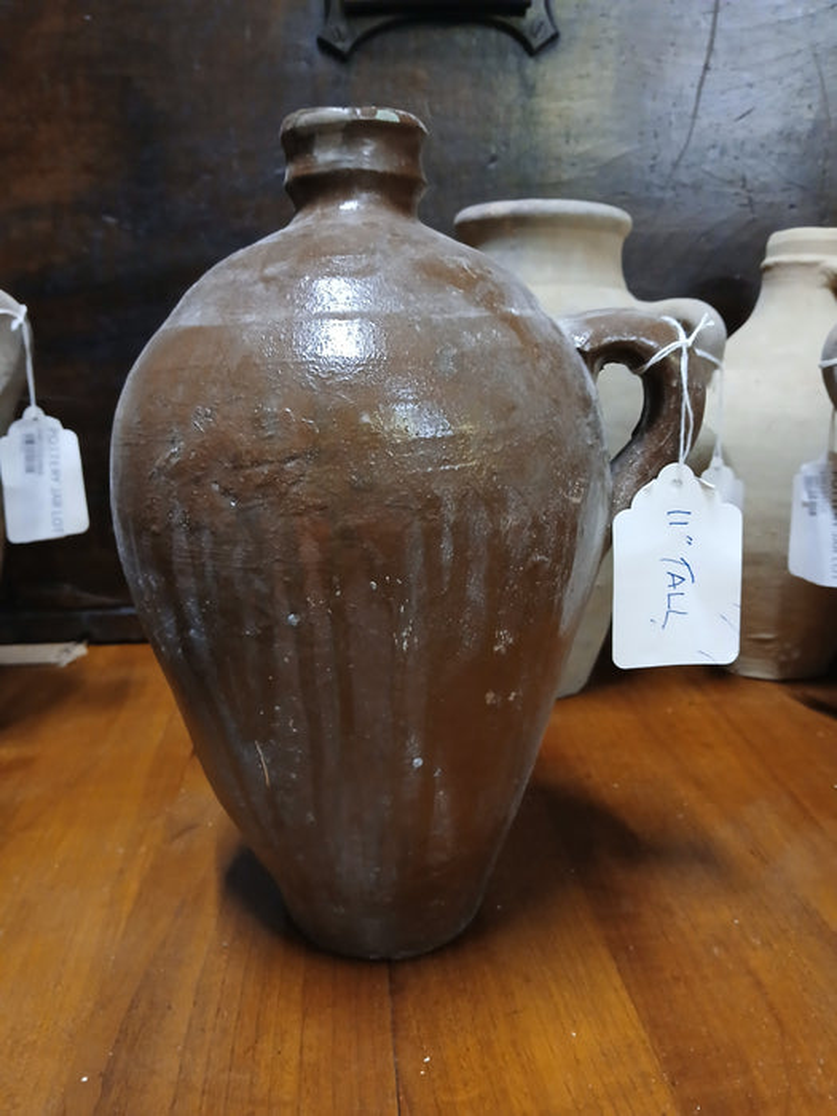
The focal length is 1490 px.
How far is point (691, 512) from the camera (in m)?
0.538
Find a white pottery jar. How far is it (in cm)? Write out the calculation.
Position in the image: (584, 284)
Edges: (565, 203), (589, 676)
Span in the image = sqrt((589 - 565)^2 + (676 - 203)^2) = 474 px
Real span: about 22.3 cm
Distance = focal length * real span / span in the image = 1490 * 22.3 / 474 = 70.1 cm
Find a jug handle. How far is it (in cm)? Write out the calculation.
Position in the image: (657, 389)
Edges: (624, 310), (659, 471)
Span in the image = sqrt((659 - 624)^2 + (471 - 310)^2) = 165 px
Real span: about 5.9 cm
Distance = focal length * real span / span in the image = 1490 * 5.9 / 165 = 53.3 cm
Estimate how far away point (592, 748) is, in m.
0.692
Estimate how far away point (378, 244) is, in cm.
49.2
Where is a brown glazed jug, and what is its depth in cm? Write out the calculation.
Position in the image: (373, 530)
Edges: (367, 950), (380, 109)
Span in the image = sqrt((380 - 367)^2 + (950 - 109)^2) = 841 px
Real span: about 27.0 cm
Distance = focal length * real span / span in the image = 1490 * 27.0 / 841 = 47.8 cm
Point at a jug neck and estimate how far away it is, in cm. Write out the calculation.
Position in the image: (550, 239)
Edges: (455, 223), (620, 252)
Span in the image = sqrt((620 - 455)^2 + (252 - 223)^2) = 168 px
Real span: about 7.9 cm
Distance = focal length * real span / span in the image = 1490 * 7.9 / 168 = 70.1 cm
